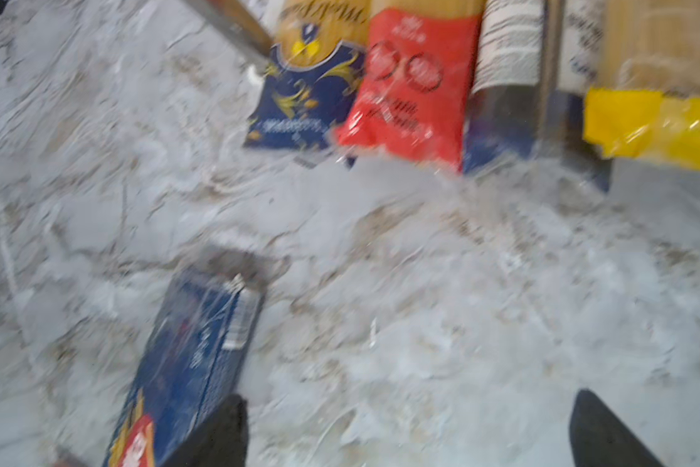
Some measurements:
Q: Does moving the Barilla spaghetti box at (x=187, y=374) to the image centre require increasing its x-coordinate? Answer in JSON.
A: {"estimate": "yes"}
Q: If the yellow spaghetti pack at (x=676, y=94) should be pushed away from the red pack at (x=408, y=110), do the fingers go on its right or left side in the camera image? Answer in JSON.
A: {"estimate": "left"}
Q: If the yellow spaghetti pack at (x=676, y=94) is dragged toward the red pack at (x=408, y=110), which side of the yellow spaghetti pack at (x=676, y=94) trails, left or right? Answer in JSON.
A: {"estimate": "right"}
